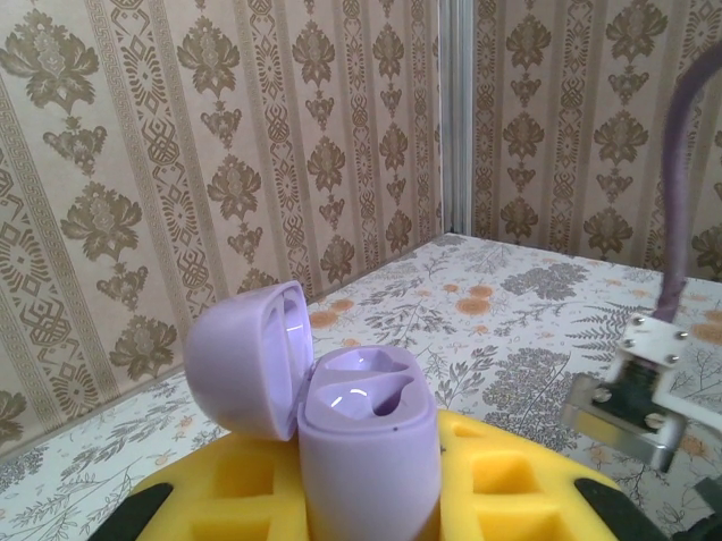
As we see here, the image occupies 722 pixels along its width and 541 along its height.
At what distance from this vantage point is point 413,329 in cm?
48.9

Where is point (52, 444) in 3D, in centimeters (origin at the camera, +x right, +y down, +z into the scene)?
(-25.9, 14.6, 37.0)

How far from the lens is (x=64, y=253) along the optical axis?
39.1 cm

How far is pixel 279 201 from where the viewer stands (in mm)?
548

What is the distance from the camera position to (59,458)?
35.5cm

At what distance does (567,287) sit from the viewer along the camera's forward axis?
548mm

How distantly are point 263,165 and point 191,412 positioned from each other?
0.930ft

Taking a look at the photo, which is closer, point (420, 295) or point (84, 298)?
point (84, 298)

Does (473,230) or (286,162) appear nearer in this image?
(286,162)

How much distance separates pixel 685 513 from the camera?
266 mm

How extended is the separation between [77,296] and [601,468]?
0.454m

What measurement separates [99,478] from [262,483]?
342 mm

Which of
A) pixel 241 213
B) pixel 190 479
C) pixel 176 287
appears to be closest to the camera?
pixel 190 479

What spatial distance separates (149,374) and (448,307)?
342 mm

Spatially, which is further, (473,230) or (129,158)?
(473,230)

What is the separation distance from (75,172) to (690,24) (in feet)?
2.243

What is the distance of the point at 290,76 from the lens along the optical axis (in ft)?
1.708

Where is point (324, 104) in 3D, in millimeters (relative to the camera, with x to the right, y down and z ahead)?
(-47, -213, 566)

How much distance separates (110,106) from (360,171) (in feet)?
1.090

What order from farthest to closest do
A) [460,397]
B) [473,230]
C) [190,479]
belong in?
[473,230] > [460,397] > [190,479]

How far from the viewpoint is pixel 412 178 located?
2.406 feet

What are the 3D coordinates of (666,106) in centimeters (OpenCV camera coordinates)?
(39.4, -21.2, 55.9)

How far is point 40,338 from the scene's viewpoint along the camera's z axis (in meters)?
0.392
